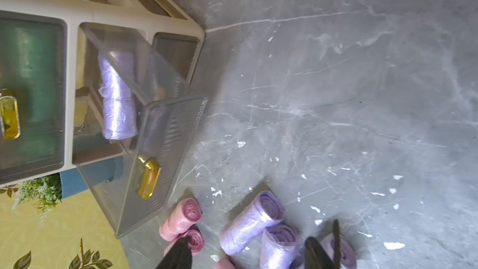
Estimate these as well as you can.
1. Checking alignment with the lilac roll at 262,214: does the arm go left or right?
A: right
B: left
A
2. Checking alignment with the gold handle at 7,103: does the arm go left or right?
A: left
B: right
A
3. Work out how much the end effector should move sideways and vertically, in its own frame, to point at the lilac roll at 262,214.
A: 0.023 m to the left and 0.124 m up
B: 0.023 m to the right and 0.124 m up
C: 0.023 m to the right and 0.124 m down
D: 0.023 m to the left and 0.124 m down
C
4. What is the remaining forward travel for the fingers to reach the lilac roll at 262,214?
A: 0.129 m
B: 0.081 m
A
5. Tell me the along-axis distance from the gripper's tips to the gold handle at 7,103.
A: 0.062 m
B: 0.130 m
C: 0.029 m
B
